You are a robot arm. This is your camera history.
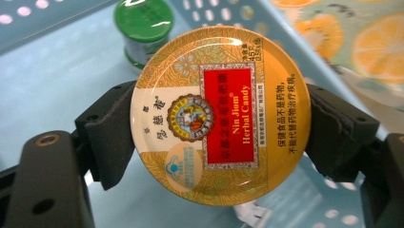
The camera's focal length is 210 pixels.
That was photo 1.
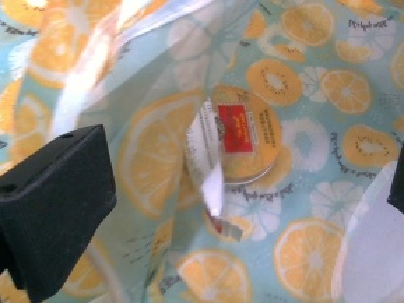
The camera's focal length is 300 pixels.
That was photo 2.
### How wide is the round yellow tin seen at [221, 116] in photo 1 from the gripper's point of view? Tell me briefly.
I'd estimate 6.3 centimeters.

